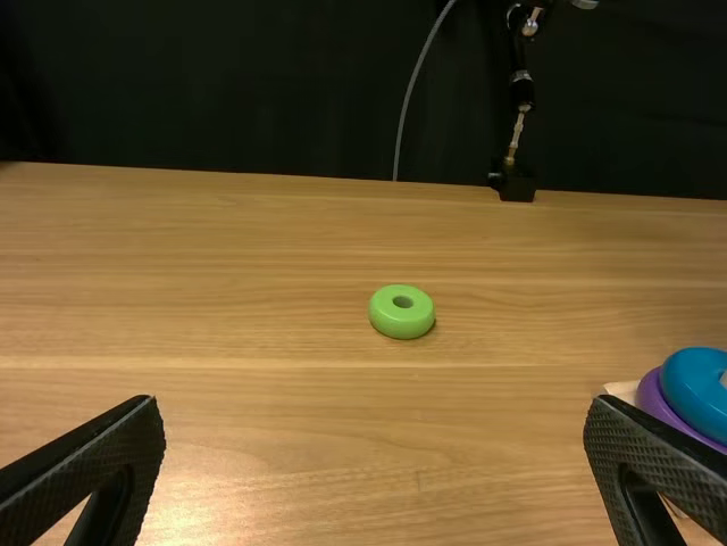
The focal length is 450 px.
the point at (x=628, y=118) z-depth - 27 inches.
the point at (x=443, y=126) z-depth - 26 inches.
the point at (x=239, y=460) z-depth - 10 inches.
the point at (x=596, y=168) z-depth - 28 inches.
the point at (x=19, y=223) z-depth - 17 inches.
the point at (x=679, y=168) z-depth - 29 inches.
